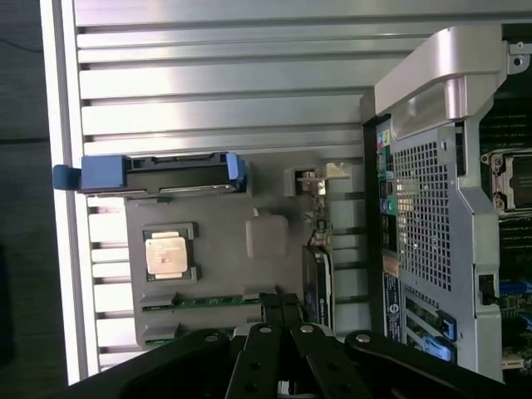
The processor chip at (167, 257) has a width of 4.3 cm.
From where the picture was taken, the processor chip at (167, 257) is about 34.8 cm away.
